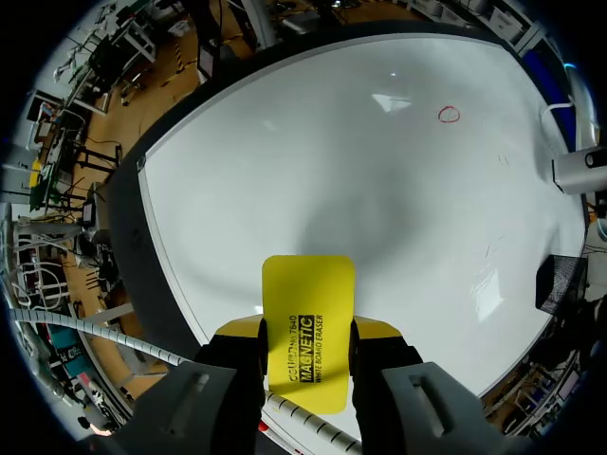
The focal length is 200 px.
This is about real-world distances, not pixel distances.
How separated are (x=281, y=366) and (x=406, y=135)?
0.716ft

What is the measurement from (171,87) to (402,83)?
64.20 inches

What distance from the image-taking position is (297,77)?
179mm

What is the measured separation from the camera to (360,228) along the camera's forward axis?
0.564 feet

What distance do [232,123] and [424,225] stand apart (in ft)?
0.73

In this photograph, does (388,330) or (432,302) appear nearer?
(388,330)

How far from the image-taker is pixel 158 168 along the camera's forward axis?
197 mm

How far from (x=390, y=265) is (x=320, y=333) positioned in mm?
106

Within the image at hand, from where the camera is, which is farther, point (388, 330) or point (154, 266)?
point (154, 266)

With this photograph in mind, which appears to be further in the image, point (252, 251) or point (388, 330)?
point (252, 251)

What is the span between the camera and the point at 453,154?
0.528 feet

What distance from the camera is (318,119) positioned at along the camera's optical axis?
0.18m

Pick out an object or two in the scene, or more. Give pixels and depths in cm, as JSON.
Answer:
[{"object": "eraser", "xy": [306, 327], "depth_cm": 9.1}]

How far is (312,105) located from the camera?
17.7cm

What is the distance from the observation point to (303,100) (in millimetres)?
178

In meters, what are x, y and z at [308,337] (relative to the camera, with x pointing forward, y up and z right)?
(0.090, -0.053, 0.000)

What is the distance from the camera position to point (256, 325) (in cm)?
8.5

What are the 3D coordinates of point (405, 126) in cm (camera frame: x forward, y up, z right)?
(16.7, 10.8, 10.0)
